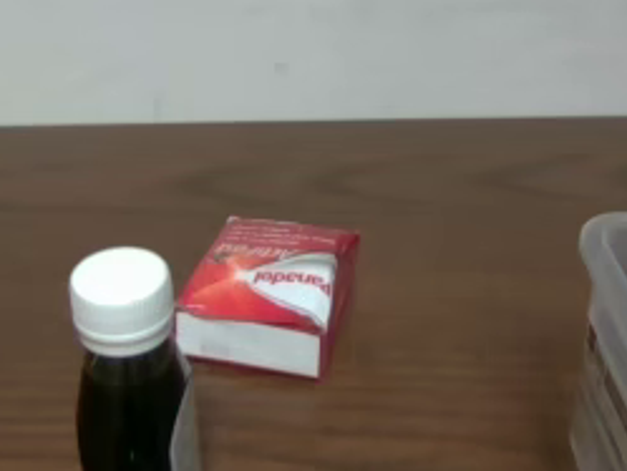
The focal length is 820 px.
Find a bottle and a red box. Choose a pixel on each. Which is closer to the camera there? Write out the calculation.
Bottle: pixel (139, 401), depth ≈ 24.9 cm
Red box: pixel (268, 293), depth ≈ 36.8 cm
Compare the depths: 24.9 < 36.8
Closer: bottle
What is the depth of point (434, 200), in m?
0.52
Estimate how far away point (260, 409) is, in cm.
35.6
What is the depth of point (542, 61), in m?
0.61
